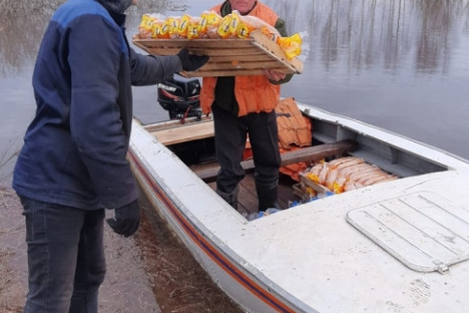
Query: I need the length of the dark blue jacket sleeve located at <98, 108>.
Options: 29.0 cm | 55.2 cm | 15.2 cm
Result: 55.2 cm
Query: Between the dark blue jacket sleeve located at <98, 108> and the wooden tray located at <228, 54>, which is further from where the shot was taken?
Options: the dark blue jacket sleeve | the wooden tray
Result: the wooden tray
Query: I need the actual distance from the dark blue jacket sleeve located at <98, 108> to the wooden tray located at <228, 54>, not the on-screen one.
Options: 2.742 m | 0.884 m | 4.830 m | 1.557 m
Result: 0.884 m
